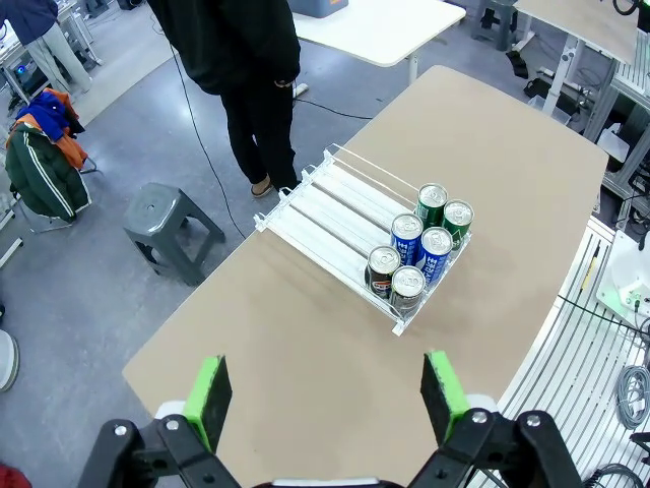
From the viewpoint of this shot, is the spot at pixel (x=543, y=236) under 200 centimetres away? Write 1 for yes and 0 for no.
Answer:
1
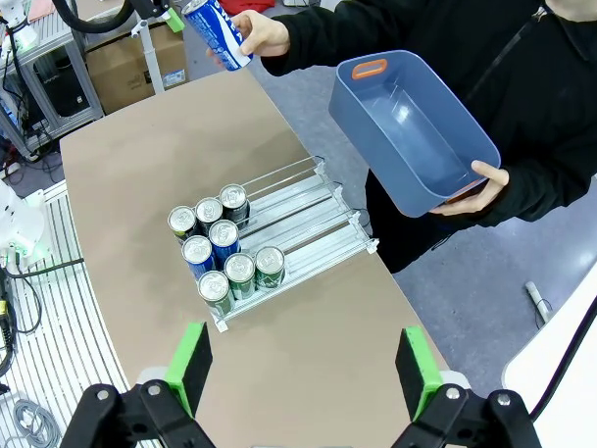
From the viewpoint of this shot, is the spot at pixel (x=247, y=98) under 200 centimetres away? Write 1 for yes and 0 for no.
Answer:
1
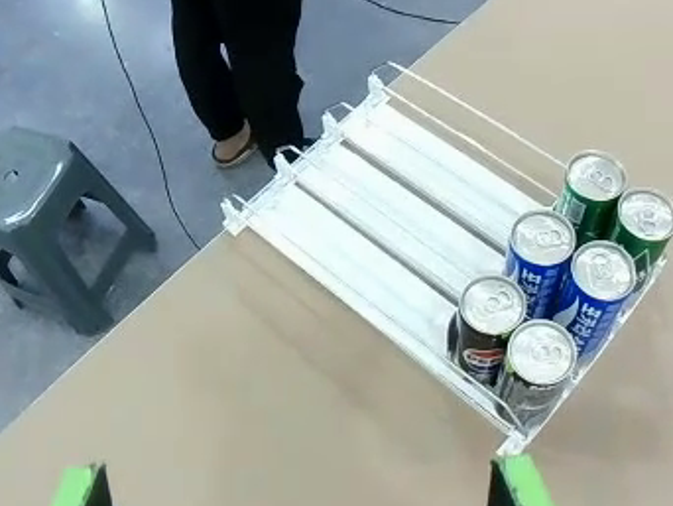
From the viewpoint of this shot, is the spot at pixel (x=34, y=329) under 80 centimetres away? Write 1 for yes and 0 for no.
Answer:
0
